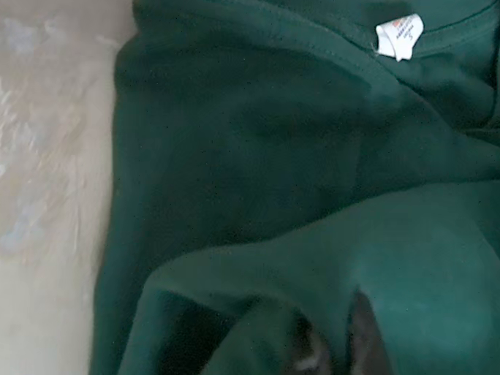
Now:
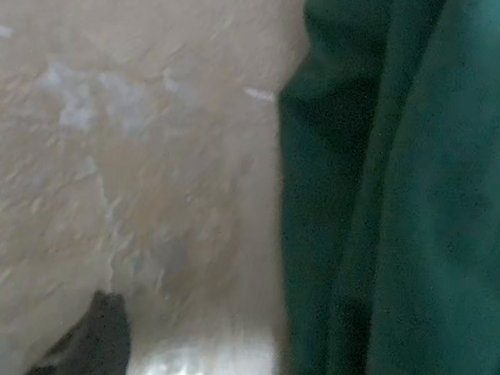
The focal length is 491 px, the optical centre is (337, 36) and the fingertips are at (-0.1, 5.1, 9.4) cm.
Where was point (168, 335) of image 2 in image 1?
[36, 174]
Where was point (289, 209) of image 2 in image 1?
[119, 110]
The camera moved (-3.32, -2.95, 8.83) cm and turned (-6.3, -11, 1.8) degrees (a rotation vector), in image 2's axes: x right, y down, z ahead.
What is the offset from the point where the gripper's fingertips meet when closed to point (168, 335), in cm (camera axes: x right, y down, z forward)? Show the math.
In image 1: (36, 174)
Lens distortion: small
Without the rotation = (36, 174) rotated by (6.3, 11, -1.8) degrees = (162, 115)
Disparity in y = 115 - 335 = -220 px
Pixels from centre = 115 - 36 = 79 px
Depth = (focal length * move down - pixels from centre * move ahead) / disparity = (491 * (-2.95) - 79 * 8.83) / (-220) = (-1448.45 - 697.57) / (-220) = -2146.02 / (-220) = 9.8 cm
Right of the camera ≈ -3.3 cm
Down from the camera ≈ 5.6 cm
From the fingertips = (right, down, depth) - fingertips = (-3.3, 5.6, 9.8) - (-0.1, 5.1, 9.4) = (-3.2, 0.5, 0.4) cm
Between the fingers? maybe
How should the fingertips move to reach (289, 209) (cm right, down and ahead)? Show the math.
In image 1: (119, 110)
Lens distortion: small
Without the rotation = (119, 110) rotated by (6.3, 11, -1.8) degrees = (227, 57)
Disparity in y = 57 - 209 = -152 px
Pixels from centre = 57 - 36 = 21 px
Depth = (focal length * move down - pixels from centre * move ahead) / disparity = (491 * (-2.95) - 21 * 8.83) / (-152) = (-1448.45 - 185.43) / (-152) = -1633.88 / (-152) = 10.7 cm
Right of the camera ≈ -1.0 cm
Down from the camera ≈ 3.6 cm
From the fingertips = (right, down, depth) - fingertips = (-1.0, 3.6, 10.7) - (-0.1, 5.1, 9.4) = (-0.9, -1.5, 1.3) cm
Between the fingers? no
